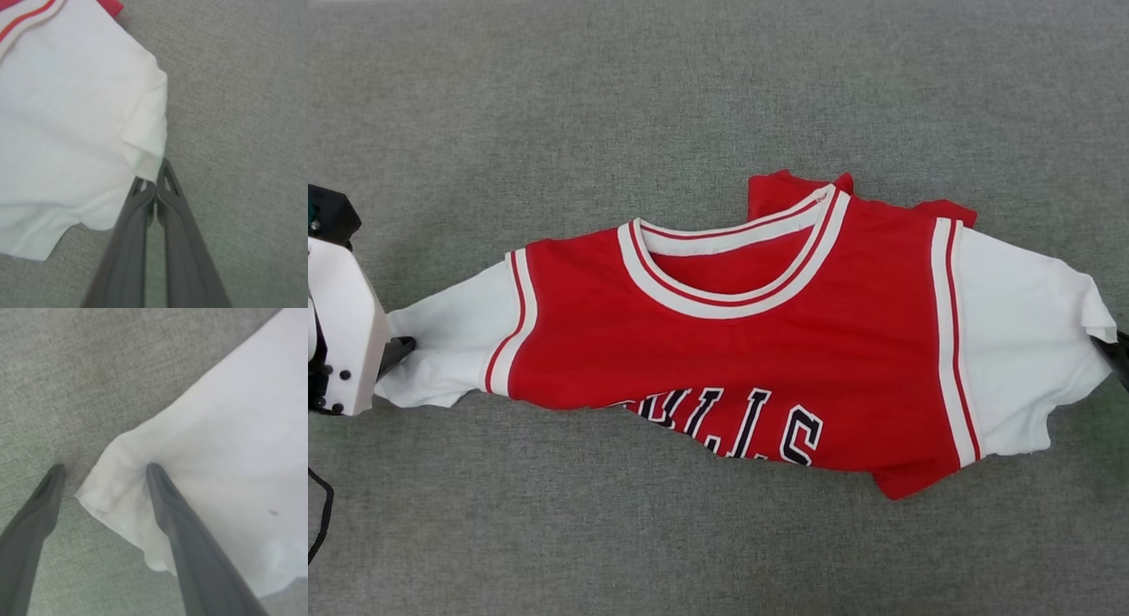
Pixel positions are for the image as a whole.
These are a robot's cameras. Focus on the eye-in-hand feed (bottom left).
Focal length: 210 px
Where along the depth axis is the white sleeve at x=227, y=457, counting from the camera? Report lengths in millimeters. 102mm
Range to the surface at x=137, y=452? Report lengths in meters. 0.092m
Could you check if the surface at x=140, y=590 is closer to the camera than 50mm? no
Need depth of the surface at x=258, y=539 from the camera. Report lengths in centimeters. 11.5cm
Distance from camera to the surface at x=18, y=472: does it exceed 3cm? yes
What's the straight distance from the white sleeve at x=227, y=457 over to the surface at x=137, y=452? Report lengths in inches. 1.6in
